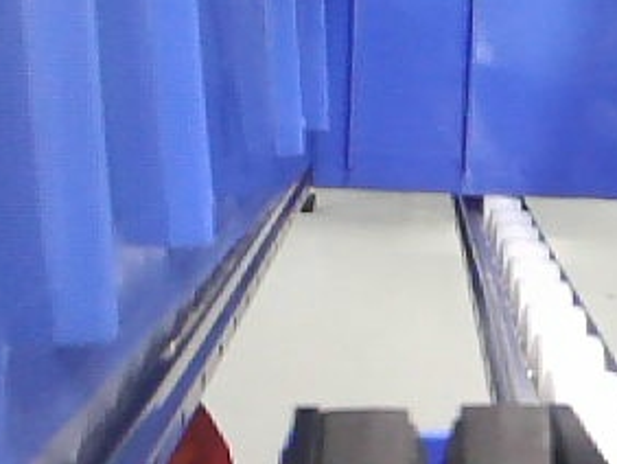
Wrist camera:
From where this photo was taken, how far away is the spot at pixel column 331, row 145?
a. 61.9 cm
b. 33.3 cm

a

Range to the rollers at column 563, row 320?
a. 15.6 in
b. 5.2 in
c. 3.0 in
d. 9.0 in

a

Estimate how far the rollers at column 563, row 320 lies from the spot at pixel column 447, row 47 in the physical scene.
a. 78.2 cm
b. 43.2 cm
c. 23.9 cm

c

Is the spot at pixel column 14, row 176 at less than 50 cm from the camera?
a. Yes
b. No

a

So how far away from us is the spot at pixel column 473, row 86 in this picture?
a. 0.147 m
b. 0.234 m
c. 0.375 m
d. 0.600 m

d

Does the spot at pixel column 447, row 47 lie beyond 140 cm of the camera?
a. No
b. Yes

a

